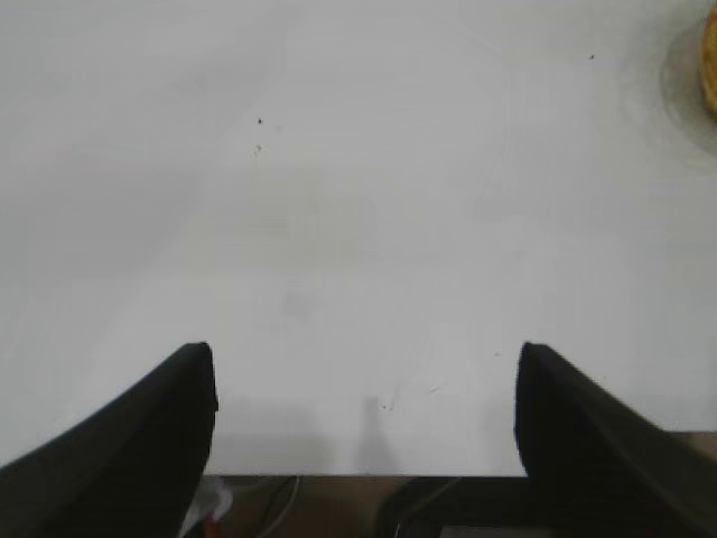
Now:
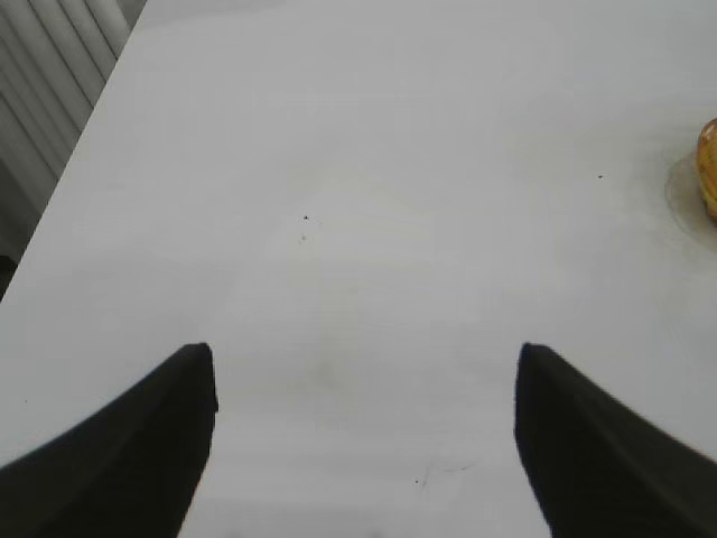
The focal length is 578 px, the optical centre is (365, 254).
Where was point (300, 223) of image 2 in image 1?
[255, 128]
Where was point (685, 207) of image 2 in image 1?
[679, 95]
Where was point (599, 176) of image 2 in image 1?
[590, 57]
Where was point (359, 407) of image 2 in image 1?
[328, 334]
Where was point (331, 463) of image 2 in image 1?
[302, 391]
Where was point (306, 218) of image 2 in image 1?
[260, 122]
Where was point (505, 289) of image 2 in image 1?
[480, 200]
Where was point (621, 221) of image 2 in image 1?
[609, 114]
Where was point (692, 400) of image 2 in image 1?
[662, 314]
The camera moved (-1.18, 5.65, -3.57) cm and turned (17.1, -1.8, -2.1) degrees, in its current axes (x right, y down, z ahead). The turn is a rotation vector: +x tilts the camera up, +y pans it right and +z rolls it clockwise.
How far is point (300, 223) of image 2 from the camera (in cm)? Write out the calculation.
Match in image 1: (255, 128)
Lens distortion: small
With the camera's turn undone = (255, 128) rotated by (-17.1, 1.8, 2.1) degrees = (277, 299)
Disparity in y = 299 - 223 = 76 px
Pixels from centre = 299 - 254 = 45 px
Depth = (focal length × move down - pixels from centre × move ahead) / disparity = (578 × 5.65 - 45 × (-3.57)) / 76 = (3265.7 - (-160.65)) / 76 = 3426.35 / 76 = 45.1 cm
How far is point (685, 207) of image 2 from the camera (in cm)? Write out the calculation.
Match in image 1: (679, 95)
Lens distortion: small
With the camera's turn undone = (679, 95) rotated by (-17.1, 1.8, 2.1) degrees = (695, 282)
Disparity in y = 282 - 207 = 75 px
Pixels from centre = 282 - 254 = 28 px
Depth = (focal length × move down - pixels from centre × move ahead) / disparity = (578 × 5.65 - 28 × (-3.57)) / 75 = (3265.7 - (-99.96)) / 75 = 3365.66 / 75 = 44.9 cm
